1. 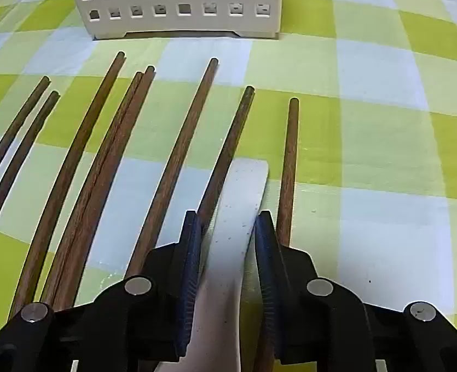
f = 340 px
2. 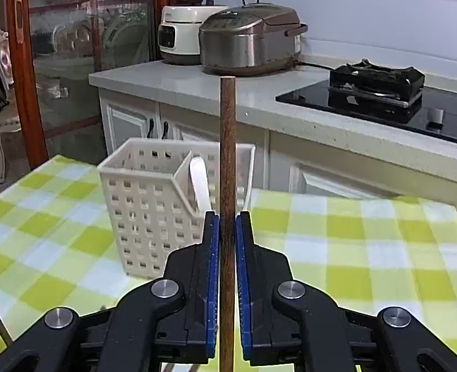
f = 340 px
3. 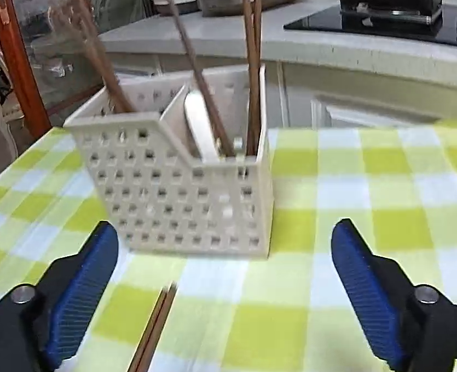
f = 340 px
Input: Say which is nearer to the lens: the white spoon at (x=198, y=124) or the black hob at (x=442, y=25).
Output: The white spoon
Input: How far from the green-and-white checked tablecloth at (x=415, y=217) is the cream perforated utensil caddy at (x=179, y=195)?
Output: Approx. 8.9 inches
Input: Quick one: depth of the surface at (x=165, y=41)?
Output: Approx. 29.4 inches
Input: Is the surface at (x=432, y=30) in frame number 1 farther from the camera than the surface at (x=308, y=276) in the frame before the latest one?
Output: Nope
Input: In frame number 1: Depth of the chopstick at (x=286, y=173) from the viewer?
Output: Approx. 6.2 inches
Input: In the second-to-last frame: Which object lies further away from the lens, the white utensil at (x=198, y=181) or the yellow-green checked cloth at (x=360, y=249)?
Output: The yellow-green checked cloth
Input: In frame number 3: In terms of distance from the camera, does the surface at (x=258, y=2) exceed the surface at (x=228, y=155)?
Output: Nope
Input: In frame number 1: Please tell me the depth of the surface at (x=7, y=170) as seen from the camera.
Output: Approx. 6.6 inches
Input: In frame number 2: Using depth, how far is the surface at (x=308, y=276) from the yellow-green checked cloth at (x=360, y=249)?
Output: Approx. 3.7 inches
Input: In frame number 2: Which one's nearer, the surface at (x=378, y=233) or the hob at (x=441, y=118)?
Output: The surface at (x=378, y=233)
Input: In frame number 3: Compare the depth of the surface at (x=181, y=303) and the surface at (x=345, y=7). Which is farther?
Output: The surface at (x=345, y=7)
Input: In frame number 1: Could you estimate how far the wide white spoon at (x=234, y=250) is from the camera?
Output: Approx. 4.9 inches
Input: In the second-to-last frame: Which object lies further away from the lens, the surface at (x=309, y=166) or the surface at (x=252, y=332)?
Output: The surface at (x=309, y=166)
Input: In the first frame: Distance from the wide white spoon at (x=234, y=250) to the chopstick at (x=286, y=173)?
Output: Approx. 2.0 inches
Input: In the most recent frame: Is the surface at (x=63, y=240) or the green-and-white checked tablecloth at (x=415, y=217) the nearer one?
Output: The green-and-white checked tablecloth at (x=415, y=217)
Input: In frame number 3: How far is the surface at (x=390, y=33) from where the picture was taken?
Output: Approx. 19.1 inches
